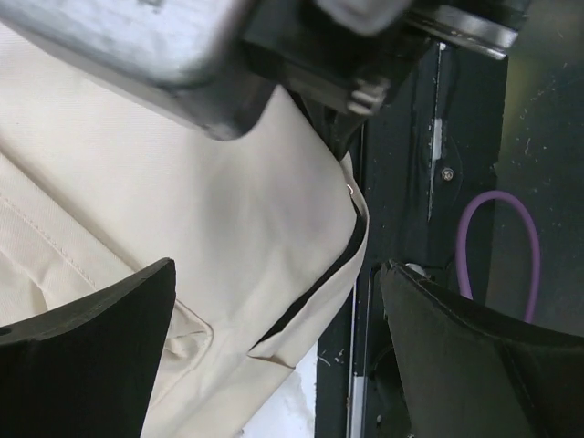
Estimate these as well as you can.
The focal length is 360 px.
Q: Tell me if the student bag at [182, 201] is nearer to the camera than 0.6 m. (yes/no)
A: yes
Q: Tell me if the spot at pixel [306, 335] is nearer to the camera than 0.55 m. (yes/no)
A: yes
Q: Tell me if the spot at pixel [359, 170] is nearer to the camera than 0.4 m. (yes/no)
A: yes
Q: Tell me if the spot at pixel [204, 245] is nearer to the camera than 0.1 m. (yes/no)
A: no
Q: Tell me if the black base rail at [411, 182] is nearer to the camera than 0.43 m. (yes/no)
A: yes
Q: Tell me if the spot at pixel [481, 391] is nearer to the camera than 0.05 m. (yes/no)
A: no
